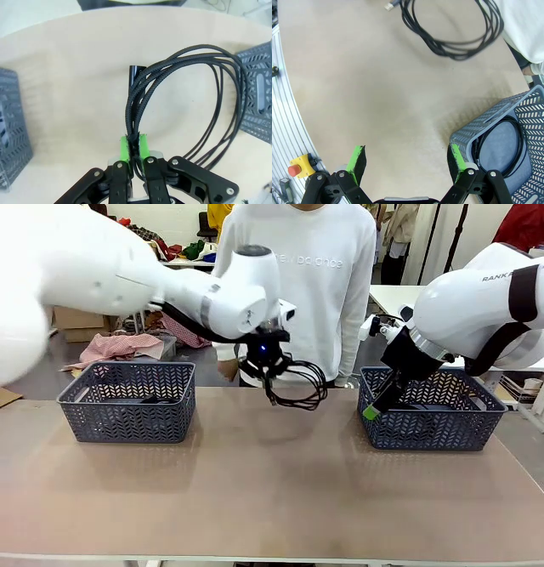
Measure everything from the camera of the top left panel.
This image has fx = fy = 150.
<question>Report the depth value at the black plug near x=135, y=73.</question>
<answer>13.8 centimetres</answer>
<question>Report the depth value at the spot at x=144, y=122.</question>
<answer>30.0 centimetres</answer>
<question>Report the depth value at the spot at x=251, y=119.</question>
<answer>28.3 centimetres</answer>
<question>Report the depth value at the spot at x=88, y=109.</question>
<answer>28.0 centimetres</answer>
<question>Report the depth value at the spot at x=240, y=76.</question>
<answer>30.7 centimetres</answer>
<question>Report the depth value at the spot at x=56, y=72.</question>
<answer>26.0 centimetres</answer>
